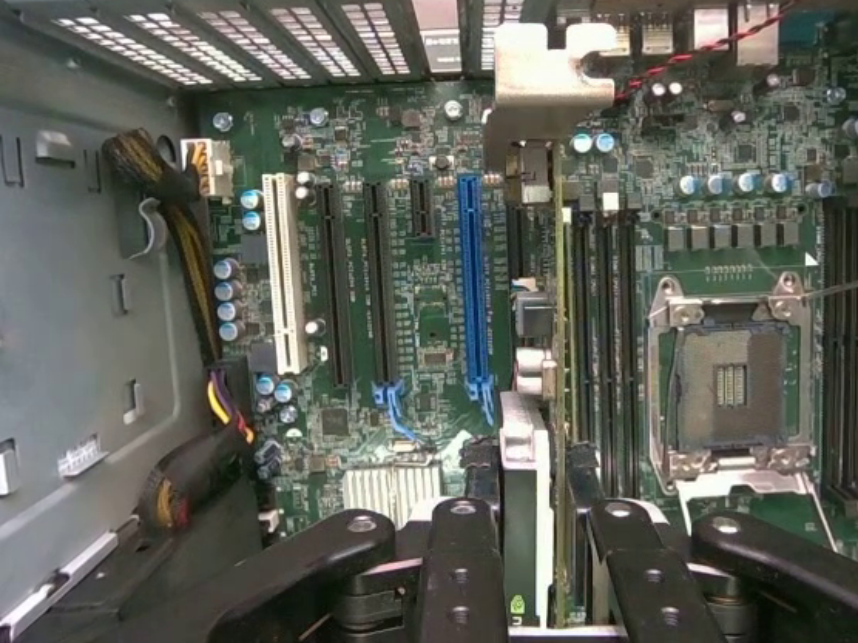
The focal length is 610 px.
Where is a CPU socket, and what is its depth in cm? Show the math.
Position in the image: (729, 380)
Opposite edges: (726, 297), (733, 470)
Apparent size = √((733 - 726)² + (470 - 297)²) = 173 px
Real size ≈ 8.0 cm
Distance = focal length × real size / apparent size = 610 × 8.0 / 173 = 28.2 cm
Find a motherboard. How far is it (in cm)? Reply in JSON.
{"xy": [389, 269], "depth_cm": 27.0}
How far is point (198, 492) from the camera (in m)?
0.22
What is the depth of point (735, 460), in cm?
27.8
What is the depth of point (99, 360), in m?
0.20
